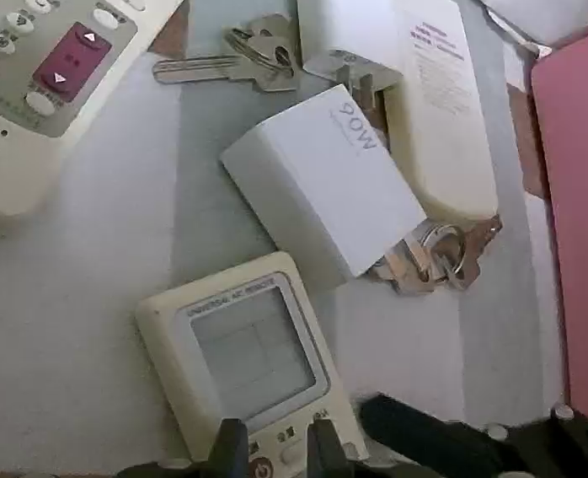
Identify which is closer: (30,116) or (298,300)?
(30,116)

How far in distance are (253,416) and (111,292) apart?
0.180 ft

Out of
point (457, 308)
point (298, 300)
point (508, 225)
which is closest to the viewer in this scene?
point (298, 300)

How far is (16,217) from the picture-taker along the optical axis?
15.2 cm

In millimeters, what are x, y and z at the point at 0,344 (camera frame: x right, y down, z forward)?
(-79, 27, 154)

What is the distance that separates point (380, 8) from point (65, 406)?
0.197m

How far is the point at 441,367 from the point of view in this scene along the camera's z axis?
0.251 meters

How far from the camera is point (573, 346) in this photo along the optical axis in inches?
11.88

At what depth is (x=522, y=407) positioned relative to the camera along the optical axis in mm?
277

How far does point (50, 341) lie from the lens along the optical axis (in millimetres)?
163

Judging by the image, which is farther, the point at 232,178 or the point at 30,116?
the point at 232,178

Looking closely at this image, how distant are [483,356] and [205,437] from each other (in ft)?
0.482

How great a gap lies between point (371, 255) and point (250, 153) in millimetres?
51

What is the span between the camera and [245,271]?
187mm

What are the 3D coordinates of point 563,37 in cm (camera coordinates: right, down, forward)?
(16.2, -12.4, 34.3)

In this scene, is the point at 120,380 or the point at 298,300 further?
the point at 298,300

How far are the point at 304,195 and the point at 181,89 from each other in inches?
2.32

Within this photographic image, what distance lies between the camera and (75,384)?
164 mm

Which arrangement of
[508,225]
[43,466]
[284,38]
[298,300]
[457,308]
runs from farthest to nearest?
[508,225] > [457,308] > [284,38] > [298,300] > [43,466]

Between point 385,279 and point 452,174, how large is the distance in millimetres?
57

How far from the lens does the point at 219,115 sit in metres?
0.219

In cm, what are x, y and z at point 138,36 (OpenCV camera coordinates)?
(-4.8, -6.5, 18.8)

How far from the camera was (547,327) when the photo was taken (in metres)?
0.307
